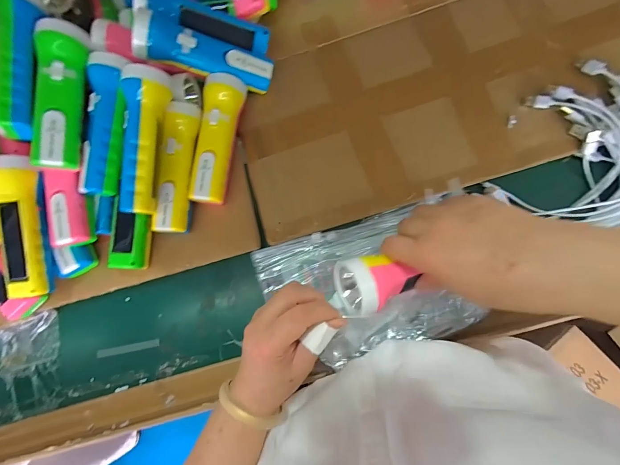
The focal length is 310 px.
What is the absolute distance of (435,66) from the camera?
405mm

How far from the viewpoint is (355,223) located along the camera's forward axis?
1.288 ft

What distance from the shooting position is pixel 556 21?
0.40 meters

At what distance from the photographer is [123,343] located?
16.27 inches

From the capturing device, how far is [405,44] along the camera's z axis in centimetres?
42.2

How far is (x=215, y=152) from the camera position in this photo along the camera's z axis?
15.04 inches

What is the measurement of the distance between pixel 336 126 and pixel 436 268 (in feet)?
0.82

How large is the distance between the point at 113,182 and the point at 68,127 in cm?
7.4

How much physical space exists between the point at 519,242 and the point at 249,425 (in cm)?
27.0

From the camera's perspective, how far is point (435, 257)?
23.8cm

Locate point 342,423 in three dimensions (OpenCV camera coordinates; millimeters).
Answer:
(29, 174, 285)

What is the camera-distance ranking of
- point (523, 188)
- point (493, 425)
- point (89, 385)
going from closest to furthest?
point (493, 425), point (523, 188), point (89, 385)

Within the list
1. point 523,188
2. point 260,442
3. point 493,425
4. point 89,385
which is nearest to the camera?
point 493,425

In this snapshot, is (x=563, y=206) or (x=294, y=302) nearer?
(x=294, y=302)

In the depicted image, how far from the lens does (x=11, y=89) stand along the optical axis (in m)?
0.32

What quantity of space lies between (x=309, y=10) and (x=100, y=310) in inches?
20.12

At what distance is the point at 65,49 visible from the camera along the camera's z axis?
0.34 meters

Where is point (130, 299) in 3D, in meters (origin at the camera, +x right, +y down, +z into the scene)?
(-0.243, 0.090, 0.420)

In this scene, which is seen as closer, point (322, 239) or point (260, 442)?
point (260, 442)

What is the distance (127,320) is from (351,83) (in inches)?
17.35

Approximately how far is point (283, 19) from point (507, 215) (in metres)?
0.41

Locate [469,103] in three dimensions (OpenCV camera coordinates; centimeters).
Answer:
(20.1, -16.3, 39.0)

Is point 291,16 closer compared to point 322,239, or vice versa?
point 322,239
